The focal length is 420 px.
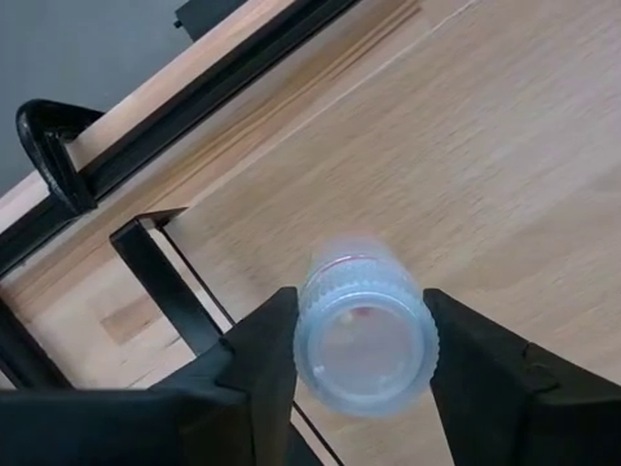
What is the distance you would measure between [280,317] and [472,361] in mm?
37

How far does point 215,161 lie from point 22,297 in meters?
0.19

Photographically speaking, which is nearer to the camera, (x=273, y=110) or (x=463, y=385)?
(x=463, y=385)

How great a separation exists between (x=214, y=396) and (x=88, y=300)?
1.035 ft

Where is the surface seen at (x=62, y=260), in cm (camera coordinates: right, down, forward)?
(-18.7, 2.1, 32.4)

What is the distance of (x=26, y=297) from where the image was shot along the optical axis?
330 millimetres

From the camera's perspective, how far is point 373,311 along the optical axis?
0.09 meters

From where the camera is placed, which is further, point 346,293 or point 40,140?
point 40,140

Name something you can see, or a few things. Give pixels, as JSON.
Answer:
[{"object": "clear medicine bottle", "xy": [365, 342]}]

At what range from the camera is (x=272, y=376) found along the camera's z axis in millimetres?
70

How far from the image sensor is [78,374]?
1.102ft

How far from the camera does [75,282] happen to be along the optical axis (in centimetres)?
32.6

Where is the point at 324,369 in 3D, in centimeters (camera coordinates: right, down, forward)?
(0.3, 3.2, 9.7)

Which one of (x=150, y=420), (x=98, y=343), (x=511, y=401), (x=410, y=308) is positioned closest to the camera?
(x=150, y=420)

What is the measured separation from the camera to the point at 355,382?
9.7 cm

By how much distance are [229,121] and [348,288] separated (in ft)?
0.77

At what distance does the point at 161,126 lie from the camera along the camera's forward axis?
286mm

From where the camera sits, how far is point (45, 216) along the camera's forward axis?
0.980ft
